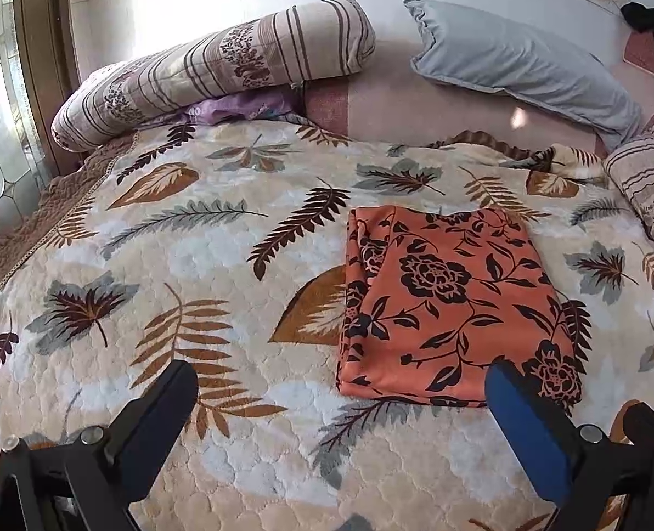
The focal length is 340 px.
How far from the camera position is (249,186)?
510 mm

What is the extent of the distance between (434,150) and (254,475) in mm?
628

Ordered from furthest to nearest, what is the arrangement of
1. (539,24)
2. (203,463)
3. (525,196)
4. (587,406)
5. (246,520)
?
(539,24), (525,196), (587,406), (203,463), (246,520)

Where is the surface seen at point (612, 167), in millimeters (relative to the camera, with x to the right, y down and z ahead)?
(669, -232, 556)

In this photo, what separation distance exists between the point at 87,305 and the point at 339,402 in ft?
1.010

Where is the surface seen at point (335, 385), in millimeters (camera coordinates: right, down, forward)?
(7, 106, 284)

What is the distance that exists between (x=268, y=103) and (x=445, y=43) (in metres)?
0.372

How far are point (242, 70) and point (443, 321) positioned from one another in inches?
21.00

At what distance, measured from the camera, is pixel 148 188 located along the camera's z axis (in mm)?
511

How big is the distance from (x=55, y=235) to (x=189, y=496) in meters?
0.478

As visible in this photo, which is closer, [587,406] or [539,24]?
[587,406]

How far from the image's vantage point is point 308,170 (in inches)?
22.01

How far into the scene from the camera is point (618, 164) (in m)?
0.536

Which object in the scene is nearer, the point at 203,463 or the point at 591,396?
the point at 203,463

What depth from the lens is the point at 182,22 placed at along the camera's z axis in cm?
76.7

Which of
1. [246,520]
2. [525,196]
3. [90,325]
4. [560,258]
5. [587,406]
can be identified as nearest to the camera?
[246,520]

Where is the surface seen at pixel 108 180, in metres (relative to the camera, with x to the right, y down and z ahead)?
(-0.430, -0.166, 0.547)

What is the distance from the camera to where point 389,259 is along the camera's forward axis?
0.334m

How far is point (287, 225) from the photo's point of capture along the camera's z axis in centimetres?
45.4

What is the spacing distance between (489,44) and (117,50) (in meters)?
1.130

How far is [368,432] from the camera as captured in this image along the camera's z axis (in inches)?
9.80

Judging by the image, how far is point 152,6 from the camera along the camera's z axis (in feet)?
2.361

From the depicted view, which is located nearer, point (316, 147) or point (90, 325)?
point (90, 325)
